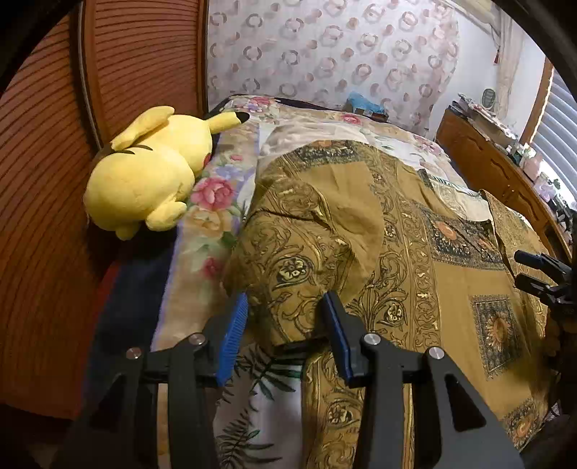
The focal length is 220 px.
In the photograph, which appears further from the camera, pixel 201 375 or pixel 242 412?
pixel 242 412

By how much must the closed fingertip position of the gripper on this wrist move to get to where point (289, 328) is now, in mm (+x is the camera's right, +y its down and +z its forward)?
(2, 14, -16)

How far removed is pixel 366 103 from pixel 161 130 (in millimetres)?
1749

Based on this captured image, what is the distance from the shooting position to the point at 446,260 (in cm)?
18.0

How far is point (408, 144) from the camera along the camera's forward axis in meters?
1.057

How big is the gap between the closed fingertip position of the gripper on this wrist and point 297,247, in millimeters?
32

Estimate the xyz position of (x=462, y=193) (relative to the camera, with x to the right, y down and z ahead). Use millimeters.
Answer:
(318, -84, 299)

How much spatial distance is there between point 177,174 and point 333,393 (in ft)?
1.449

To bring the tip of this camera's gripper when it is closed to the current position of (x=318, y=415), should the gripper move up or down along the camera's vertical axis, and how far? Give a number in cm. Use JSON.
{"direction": "down", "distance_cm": 7.1}

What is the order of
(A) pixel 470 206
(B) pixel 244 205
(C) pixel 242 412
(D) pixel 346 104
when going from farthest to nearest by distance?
(D) pixel 346 104 → (B) pixel 244 205 → (A) pixel 470 206 → (C) pixel 242 412

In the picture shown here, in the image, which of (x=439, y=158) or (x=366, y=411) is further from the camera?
(x=439, y=158)

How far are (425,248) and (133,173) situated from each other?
17.22 inches

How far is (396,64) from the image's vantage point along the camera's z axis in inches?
49.79

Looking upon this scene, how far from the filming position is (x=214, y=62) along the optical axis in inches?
53.59

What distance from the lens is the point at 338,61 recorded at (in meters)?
1.354

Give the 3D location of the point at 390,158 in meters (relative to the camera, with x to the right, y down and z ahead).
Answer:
(0.142, -0.110, 0.265)

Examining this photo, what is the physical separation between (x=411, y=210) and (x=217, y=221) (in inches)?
15.32

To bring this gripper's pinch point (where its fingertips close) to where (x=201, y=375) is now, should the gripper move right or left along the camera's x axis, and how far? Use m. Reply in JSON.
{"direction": "left", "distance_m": 0.028}

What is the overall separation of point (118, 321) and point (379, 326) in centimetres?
43.8

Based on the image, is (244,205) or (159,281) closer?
(159,281)

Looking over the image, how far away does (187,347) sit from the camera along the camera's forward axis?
0.223 ft

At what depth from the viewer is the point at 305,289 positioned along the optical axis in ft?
0.404

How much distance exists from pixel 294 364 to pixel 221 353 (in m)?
0.076

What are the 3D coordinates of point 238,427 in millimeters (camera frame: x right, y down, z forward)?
(-31, 121, 102)

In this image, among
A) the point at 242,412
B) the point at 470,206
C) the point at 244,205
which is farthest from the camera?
the point at 244,205

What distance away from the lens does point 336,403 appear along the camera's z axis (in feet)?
0.347

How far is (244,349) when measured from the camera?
5.41 inches
